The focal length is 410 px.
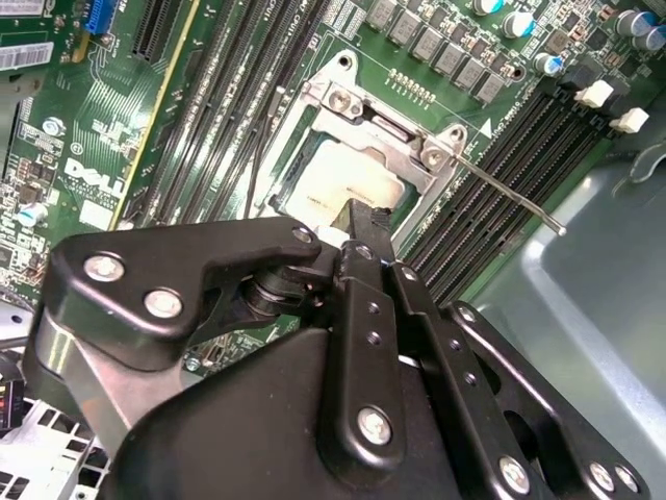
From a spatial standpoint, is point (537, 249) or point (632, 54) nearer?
point (632, 54)

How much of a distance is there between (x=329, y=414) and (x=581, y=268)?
15.4 centimetres

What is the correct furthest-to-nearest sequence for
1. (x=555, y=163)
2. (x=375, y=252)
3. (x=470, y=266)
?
1. (x=470, y=266)
2. (x=555, y=163)
3. (x=375, y=252)

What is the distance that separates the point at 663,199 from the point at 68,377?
0.638 ft

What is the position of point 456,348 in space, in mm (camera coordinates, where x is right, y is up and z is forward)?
(29, -23, 94)

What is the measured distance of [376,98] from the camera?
0.167 metres

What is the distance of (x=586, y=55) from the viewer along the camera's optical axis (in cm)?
16.0

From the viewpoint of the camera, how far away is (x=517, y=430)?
0.099 metres

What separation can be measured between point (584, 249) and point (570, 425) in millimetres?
109

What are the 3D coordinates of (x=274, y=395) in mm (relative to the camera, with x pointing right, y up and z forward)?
(-9, -24, 68)

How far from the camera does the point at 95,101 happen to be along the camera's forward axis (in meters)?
0.167

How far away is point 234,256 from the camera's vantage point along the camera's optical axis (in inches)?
3.57

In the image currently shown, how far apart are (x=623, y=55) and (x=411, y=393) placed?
0.165m

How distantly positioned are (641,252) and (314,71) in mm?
142

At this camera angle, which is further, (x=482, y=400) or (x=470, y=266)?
(x=470, y=266)

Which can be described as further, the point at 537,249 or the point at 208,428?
the point at 537,249

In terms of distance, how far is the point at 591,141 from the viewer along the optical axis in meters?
0.175

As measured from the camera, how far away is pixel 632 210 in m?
0.164

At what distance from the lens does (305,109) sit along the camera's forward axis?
0.553 ft

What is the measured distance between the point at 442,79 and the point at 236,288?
0.391 ft

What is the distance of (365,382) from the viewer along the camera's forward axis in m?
0.070

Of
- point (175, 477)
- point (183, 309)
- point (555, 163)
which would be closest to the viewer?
point (175, 477)

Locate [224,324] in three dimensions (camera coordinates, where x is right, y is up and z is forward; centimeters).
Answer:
(-2.7, -1.9, 10.2)
